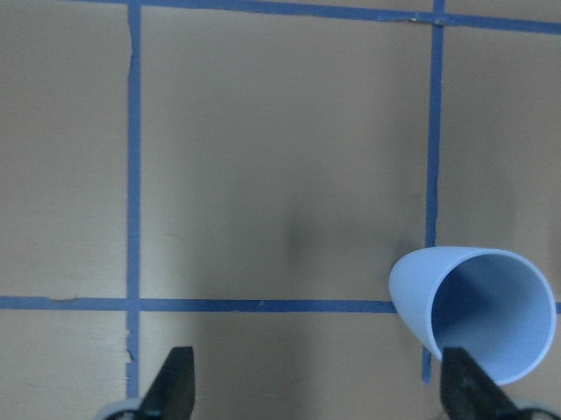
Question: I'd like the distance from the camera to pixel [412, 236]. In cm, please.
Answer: About 35.7 cm.

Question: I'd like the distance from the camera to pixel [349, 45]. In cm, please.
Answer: About 34.9 cm.

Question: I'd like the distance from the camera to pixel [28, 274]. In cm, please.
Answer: About 33.8 cm.

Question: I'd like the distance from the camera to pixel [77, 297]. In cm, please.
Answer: About 34.1 cm.

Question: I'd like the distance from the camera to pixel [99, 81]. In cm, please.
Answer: About 33.8 cm.

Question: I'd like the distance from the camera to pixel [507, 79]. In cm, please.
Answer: About 35.9 cm.

